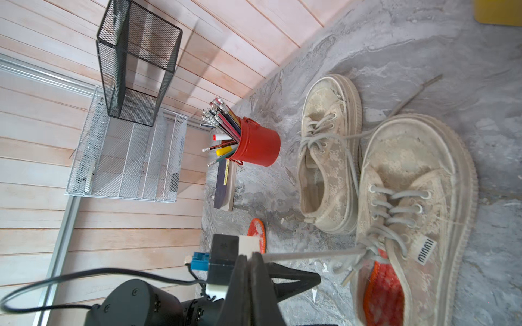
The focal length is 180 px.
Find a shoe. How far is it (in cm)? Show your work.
Pixel: (332, 111)
Opposite edges: (324, 231), (333, 74)
Span in the image = sqrt((333 - 324)^2 + (231 - 74)^2) = 157 px
Physical span ≈ 23.7 cm
Depth = focal length * physical span / span in the image = 180 * 23.7 / 157 = 27.2 cm
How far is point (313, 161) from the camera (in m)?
0.286
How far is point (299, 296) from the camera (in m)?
0.341
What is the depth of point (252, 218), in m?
0.502
